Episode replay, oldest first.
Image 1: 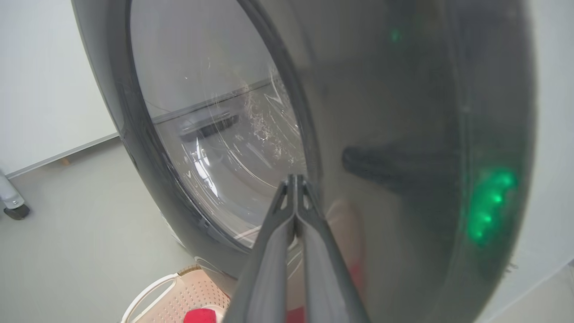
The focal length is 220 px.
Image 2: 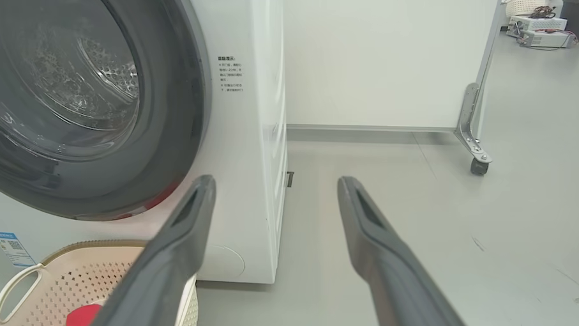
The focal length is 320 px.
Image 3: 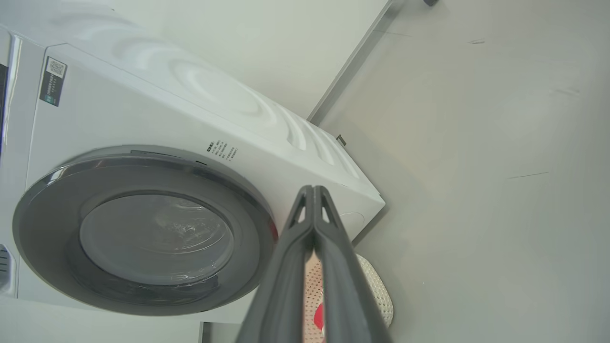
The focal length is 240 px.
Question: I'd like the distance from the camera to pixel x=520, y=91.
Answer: 40.4 centimetres

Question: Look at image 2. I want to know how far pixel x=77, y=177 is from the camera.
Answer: 42.5 centimetres

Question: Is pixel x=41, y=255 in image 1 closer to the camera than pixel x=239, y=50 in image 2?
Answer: Nope

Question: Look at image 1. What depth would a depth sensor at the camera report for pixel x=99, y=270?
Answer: 52.4 centimetres

